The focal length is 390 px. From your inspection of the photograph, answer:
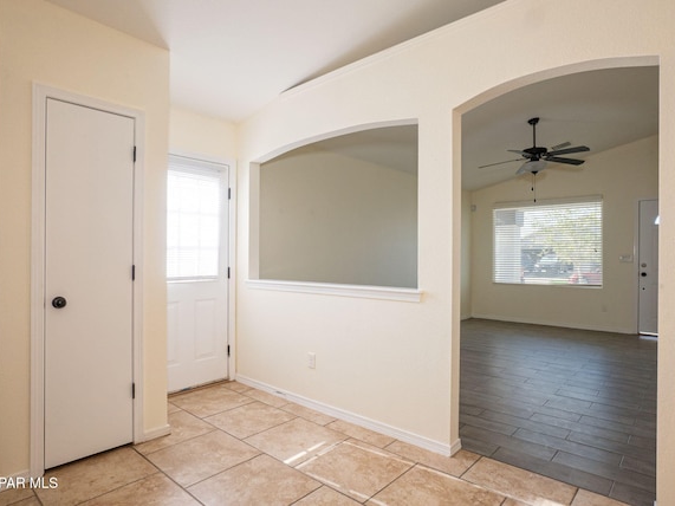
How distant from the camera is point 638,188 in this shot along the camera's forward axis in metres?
6.25

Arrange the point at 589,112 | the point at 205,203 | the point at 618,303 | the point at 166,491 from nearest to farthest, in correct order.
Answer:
the point at 166,491, the point at 205,203, the point at 589,112, the point at 618,303

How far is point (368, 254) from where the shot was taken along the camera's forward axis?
620 centimetres

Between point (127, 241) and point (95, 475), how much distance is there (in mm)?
1418

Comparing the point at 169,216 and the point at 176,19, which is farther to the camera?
the point at 169,216

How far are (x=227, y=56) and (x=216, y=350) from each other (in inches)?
107

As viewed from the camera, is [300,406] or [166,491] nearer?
[166,491]

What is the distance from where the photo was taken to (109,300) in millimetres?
2614

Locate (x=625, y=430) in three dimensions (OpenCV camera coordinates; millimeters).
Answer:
(2134, 1314, 2793)

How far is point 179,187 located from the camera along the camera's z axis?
147 inches

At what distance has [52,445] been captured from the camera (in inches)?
94.2

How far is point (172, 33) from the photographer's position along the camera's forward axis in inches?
105

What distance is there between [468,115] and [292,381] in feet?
10.9

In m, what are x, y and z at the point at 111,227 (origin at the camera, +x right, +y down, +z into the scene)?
(-1.47, -0.17, 2.62)

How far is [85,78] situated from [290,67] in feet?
4.62

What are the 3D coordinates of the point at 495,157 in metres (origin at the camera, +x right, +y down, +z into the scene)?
(2.54, -1.52, 6.14)

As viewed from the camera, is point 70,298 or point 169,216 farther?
point 169,216

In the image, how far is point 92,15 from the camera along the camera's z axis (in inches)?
98.1

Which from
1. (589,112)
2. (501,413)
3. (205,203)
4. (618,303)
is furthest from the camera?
(618,303)

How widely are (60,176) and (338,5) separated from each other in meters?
2.00

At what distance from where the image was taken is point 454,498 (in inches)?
79.9

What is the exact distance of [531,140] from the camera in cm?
551

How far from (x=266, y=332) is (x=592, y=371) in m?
3.63
